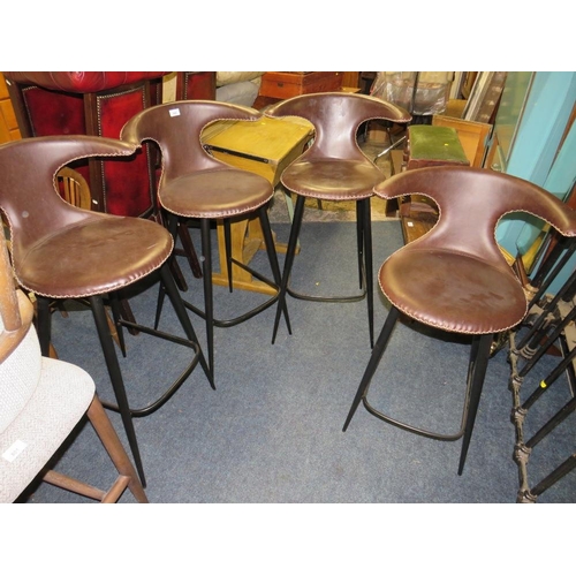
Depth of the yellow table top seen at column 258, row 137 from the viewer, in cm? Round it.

Approximately 234 centimetres.

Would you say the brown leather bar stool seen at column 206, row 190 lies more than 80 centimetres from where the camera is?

Yep.

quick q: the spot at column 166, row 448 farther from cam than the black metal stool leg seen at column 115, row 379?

Yep.

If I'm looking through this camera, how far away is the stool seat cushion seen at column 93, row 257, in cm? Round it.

138 centimetres.

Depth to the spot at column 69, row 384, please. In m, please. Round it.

Somewhere near 1.24 metres.

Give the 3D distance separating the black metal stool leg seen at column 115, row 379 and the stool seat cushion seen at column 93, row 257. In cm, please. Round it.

Best guess: 33 centimetres.

